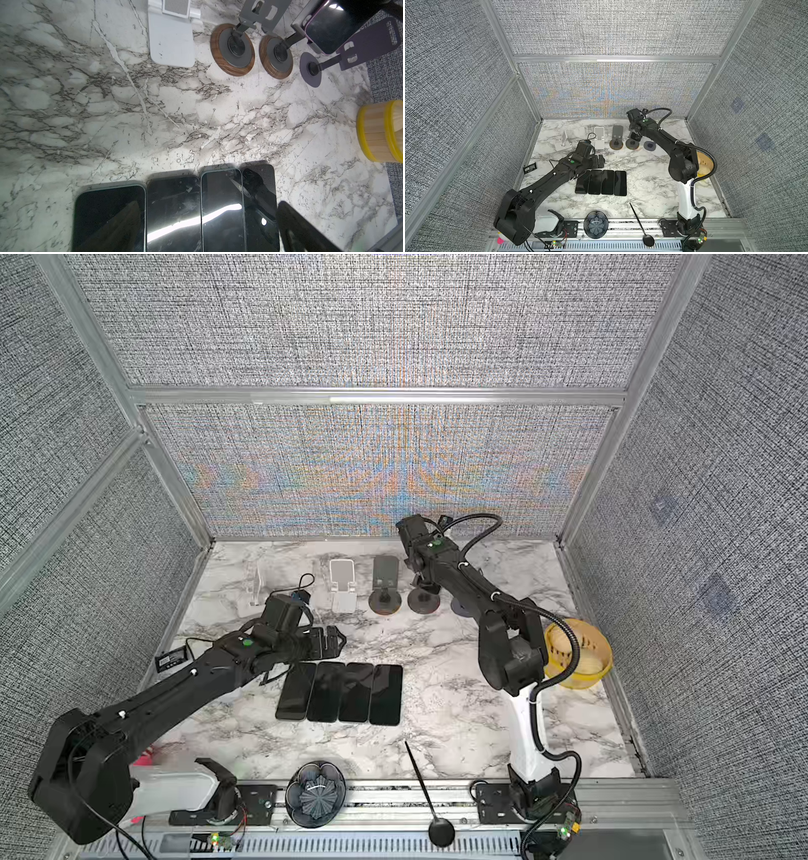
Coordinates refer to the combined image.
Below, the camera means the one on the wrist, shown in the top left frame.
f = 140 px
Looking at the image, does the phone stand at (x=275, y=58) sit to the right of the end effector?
yes

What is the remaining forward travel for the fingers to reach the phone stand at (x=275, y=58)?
around 26.1 centimeters

